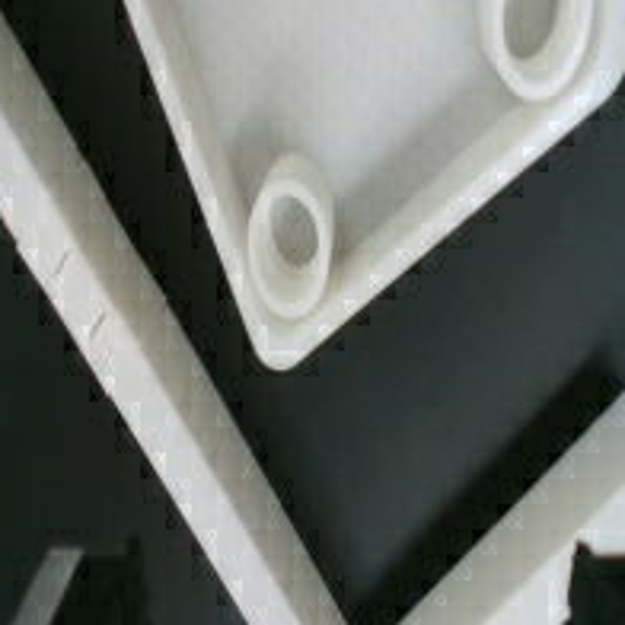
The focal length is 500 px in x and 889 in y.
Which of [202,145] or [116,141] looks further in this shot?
[116,141]

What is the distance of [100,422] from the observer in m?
0.26

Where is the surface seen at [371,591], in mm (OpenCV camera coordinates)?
(31, 82, 263)

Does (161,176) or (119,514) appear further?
(119,514)

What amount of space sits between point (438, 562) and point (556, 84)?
0.14 m

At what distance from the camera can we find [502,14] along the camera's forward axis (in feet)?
0.56

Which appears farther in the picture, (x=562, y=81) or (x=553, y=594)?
(x=553, y=594)

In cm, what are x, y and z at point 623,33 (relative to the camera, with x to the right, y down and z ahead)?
(10.2, -5.2, 16.5)

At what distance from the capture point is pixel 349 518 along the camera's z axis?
0.834 ft

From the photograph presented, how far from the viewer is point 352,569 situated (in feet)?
0.86

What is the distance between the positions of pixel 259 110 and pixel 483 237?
0.10 meters

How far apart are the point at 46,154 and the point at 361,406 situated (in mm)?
149

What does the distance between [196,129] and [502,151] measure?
0.376ft

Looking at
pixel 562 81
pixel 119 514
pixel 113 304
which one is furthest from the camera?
pixel 119 514

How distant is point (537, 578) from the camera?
0.709ft

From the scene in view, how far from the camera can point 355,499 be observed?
251 mm

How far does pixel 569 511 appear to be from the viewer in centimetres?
21.7

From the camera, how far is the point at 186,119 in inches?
7.59

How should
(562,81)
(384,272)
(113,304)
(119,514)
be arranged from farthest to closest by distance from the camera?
(119,514)
(113,304)
(384,272)
(562,81)

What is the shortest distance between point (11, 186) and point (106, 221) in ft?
0.12

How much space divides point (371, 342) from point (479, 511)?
0.241 feet

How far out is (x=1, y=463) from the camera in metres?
0.27

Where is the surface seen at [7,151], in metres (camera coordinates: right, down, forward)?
(-0.119, -0.035, 0.201)
